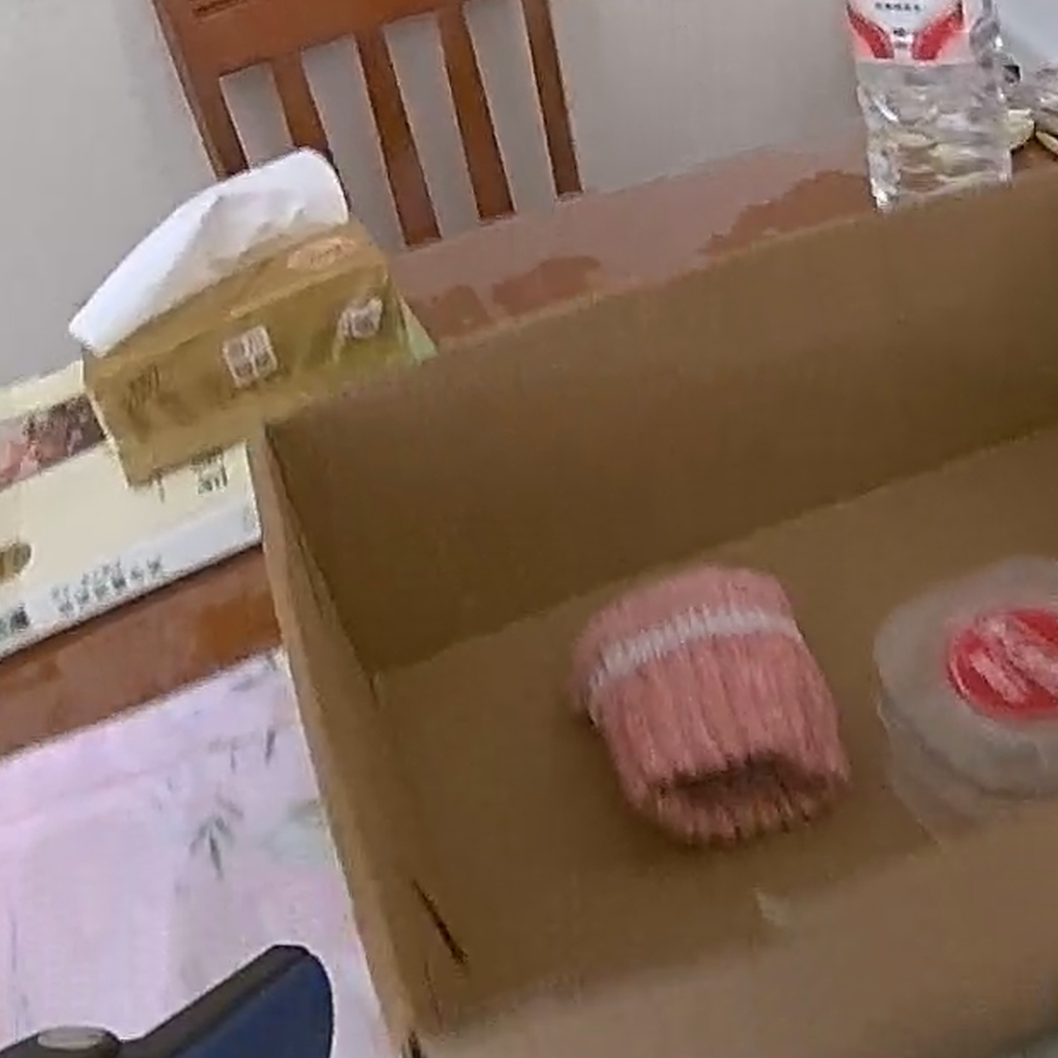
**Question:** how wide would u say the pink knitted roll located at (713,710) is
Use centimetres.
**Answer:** 6.4 centimetres

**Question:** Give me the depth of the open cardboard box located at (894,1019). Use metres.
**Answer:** 0.242 metres

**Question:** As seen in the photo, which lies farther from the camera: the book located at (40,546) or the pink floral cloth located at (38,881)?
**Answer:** The book

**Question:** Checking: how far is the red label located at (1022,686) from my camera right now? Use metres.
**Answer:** 0.324 metres

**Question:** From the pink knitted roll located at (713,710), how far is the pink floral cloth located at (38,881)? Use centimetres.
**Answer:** 22.4 centimetres

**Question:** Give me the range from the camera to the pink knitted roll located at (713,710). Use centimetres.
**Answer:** 33.7 centimetres

